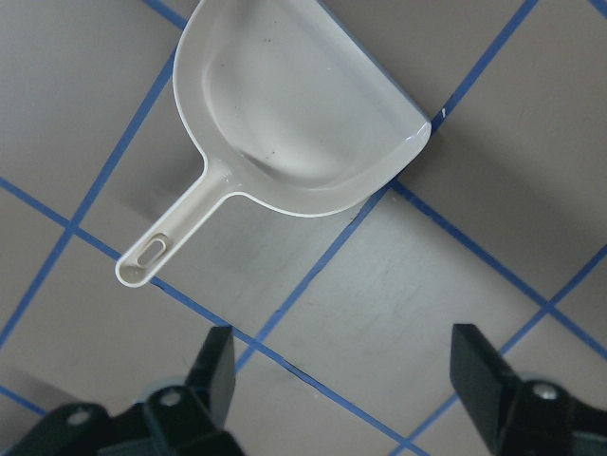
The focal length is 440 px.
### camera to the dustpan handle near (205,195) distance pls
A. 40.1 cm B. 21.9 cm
A

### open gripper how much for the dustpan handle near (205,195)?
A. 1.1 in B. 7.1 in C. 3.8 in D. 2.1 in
A

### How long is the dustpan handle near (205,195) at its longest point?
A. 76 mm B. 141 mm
B

